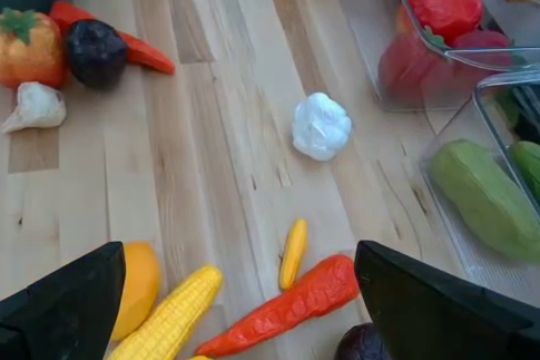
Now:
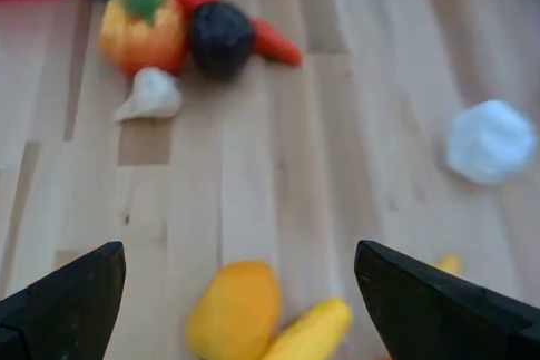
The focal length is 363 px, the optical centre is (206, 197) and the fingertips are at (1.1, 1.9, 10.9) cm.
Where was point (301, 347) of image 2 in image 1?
[178, 308]
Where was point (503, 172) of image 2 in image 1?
[333, 149]
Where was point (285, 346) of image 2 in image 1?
[165, 309]
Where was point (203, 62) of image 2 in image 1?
[80, 75]
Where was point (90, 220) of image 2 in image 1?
out of view
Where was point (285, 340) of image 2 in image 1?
[165, 305]
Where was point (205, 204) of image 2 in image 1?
[93, 201]
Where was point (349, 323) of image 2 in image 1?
[219, 283]
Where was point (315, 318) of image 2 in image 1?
[191, 283]
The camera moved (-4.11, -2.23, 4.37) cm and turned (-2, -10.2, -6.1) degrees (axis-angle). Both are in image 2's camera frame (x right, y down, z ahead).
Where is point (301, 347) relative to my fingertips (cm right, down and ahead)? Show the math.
In image 1: (178, 308)
Lens distortion: small
Without the rotation = (178, 308) rotated by (2, 10.2, 6.1) degrees = (232, 294)
Parallax in x = 232 - 301 = -69 px
Pixels from centre = 232 - 206 = 26 px
Depth = (focal length · move right - pixels from centre · move ahead) / parallax = (363 · (-4.11) - 26 · 4.37) / (-69) = (-1491.93 - 113.62) / (-69) = -1605.55 / (-69) = 23.3 cm
Right of the camera = (x - centre x) · depth / focal length = (301 - 206) · 23.3 / 363 = 6.1 cm
Down from the camera = (y - centre y) · depth / focal length = (347 - 197) · 23.3 / 363 = 9.6 cm
From the fingertips = (right, down, depth) - fingertips = (6.1, 9.6, 23.3) - (1.1, 1.9, 10.9) = (5.0, 7.7, 12.4) cm
Between the fingers? no
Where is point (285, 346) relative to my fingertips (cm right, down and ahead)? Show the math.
In image 1: (165, 309)
Lens distortion: small
Without the rotation = (165, 309) rotated by (2, 10.2, 6.1) degrees = (219, 293)
Parallax in x = 219 - 285 = -66 px
Pixels from centre = 219 - 206 = 13 px
Depth = (focal length · move right - pixels from centre · move ahead) / parallax = (363 · (-4.11) - 13 · 4.37) / (-66) = (-1491.93 - 56.81) / (-66) = -1548.74 / (-66) = 23.5 cm
Right of the camera = (x - centre x) · depth / focal length = (285 - 206) · 23.5 / 363 = 5.1 cm
Down from the camera = (y - centre y) · depth / focal length = (346 - 197) · 23.5 / 363 = 9.6 cm
From the fingertips = (right, down, depth) - fingertips = (5.1, 9.6, 23.5) - (1.1, 1.9, 10.9) = (4.0, 7.7, 12.6) cm
Between the fingers? no
